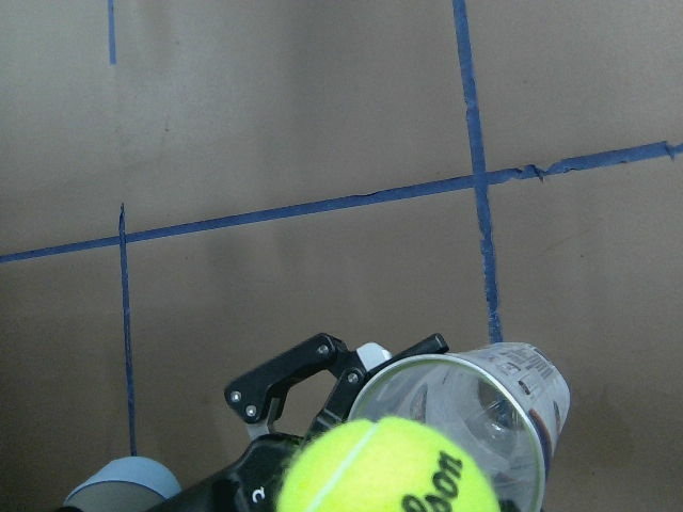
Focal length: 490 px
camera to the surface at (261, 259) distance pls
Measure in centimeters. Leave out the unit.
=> 47.7
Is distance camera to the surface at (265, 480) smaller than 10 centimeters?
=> No.
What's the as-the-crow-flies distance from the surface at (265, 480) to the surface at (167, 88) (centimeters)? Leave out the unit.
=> 45.3
